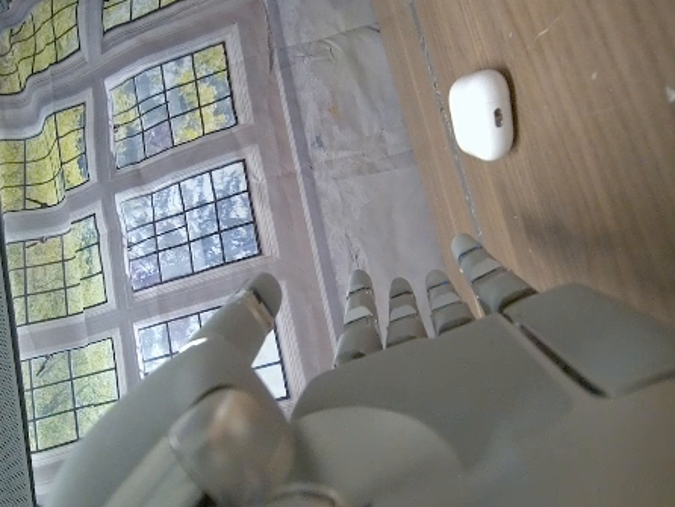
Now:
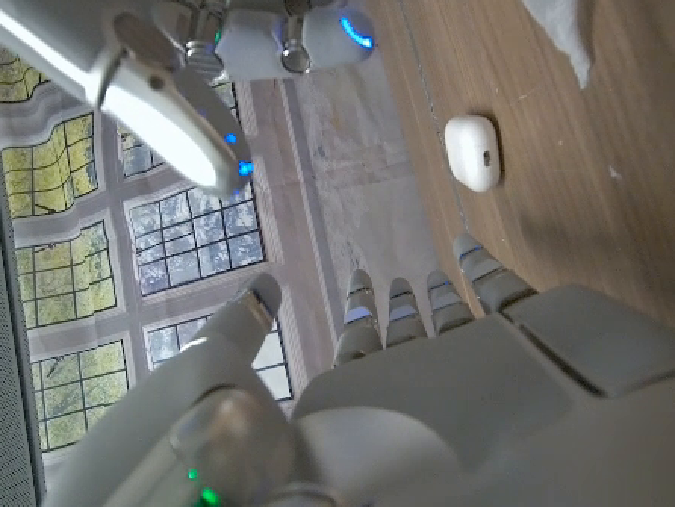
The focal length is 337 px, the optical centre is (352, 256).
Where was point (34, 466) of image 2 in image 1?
[30, 467]
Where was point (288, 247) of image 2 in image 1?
[284, 241]
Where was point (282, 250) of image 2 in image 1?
[277, 244]
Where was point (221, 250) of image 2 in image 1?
[215, 244]
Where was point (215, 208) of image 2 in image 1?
[209, 200]
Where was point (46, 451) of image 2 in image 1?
[34, 452]
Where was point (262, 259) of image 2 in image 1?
[257, 253]
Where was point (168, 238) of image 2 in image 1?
[160, 231]
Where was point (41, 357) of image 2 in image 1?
[30, 356]
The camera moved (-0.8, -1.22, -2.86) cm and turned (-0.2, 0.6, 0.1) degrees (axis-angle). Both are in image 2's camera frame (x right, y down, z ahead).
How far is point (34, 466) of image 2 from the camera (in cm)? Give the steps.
Match in image 1: (30, 467)
Lens distortion: small, but non-square pixels can throw off triangulation
Depth by eye ≈ 118.4 cm
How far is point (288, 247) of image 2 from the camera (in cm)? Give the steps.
Match in image 1: (284, 241)
Lens distortion: small
Corrected for the turn = (284, 241) rotated by (0.2, -0.6, -0.1) degrees = (280, 240)
Parallax in x = 280 - 288 = -8 px, too small to triangulate
Depth by eye ≈ 61.6 cm
